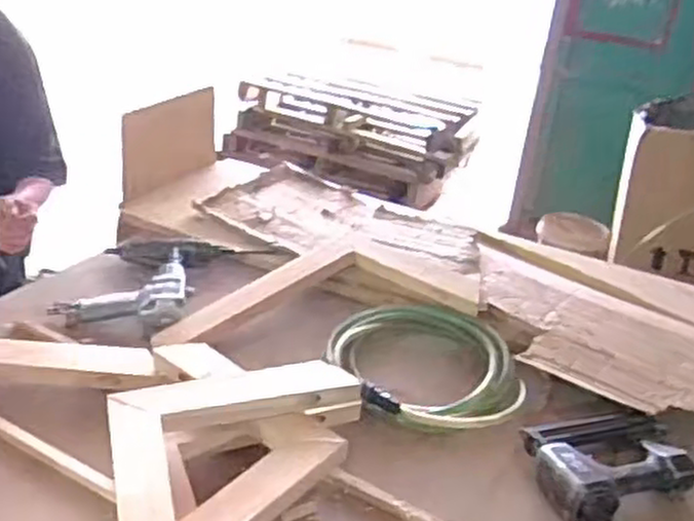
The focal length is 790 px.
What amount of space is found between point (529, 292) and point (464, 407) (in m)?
0.34

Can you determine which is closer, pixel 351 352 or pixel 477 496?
pixel 477 496

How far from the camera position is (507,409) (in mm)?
1147

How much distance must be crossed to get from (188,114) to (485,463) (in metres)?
1.04

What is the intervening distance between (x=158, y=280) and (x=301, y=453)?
0.49 metres

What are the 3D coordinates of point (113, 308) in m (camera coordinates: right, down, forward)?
(-0.369, 0.076, 1.243)

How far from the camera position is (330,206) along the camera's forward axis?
1628 millimetres

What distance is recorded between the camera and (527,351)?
1.27 meters

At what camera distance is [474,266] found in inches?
57.49

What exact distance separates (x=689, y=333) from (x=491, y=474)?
495mm

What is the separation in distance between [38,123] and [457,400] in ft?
3.12

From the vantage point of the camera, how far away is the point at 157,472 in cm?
81.6

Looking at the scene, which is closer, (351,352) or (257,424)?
(257,424)

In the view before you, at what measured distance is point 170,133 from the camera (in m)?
1.69

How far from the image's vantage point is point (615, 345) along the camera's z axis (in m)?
1.27

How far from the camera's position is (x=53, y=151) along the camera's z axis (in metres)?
1.52

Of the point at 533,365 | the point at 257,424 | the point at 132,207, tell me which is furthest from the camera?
the point at 132,207

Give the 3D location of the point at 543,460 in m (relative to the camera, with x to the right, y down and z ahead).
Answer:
(0.253, 0.257, 1.015)

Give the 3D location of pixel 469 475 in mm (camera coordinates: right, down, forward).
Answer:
(160, 279, 1028)

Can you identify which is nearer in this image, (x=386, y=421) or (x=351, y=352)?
(x=386, y=421)

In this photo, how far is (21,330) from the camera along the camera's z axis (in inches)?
48.04

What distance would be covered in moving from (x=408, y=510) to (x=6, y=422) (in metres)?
0.50

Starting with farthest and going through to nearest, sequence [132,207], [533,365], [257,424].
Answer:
1. [132,207]
2. [533,365]
3. [257,424]
